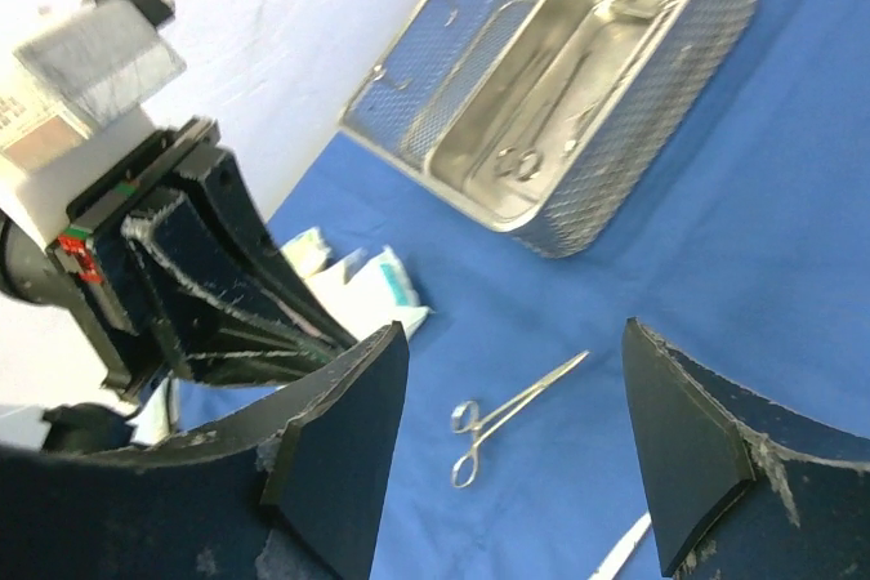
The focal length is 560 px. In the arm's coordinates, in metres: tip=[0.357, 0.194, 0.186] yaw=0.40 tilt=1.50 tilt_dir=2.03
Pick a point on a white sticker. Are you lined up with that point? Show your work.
White sticker: at (12, 106)
Where the gripper would land, going straight down: (719, 472)
Gap right in the picture ≈ -0.090 m
Gap up in the picture ≈ 0.049 m
Picture right, in the arm's axes = (cos(yaw), sin(yaw)) = (cos(0.40), sin(0.40)) = (0.921, 0.389)
Picture up, in the arm's axes = (-sin(yaw), cos(yaw)) = (-0.389, 0.921)
Move = gap right × picture right + gap up × picture up = -0.090 × (0.921, 0.389) + 0.049 × (-0.389, 0.921) = (-0.102, 0.010) m
Target = tip + move = (0.357, 0.194) + (-0.102, 0.010) = (0.255, 0.204) m
Distance to move = √((-0.102)² + 0.010²) = 0.102 m
Lined up (within 0.02 m)? 0.102 ≥ 0.02, so no
